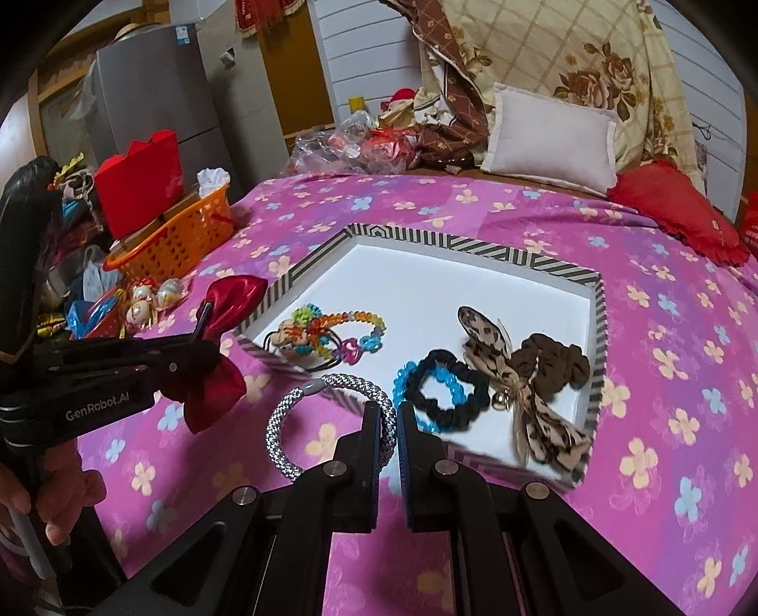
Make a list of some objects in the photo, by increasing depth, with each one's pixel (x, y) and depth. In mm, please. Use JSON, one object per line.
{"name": "brown scrunchie", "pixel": [557, 365], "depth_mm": 183}
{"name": "black scrunchie", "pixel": [459, 418], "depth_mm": 194}
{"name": "blue beaded bracelet", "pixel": [441, 374], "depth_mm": 230}
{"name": "colorful beaded bracelet", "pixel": [314, 323], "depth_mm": 284}
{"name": "orange plastic basket", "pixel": [160, 252], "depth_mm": 422}
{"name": "white pillow", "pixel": [534, 136], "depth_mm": 607}

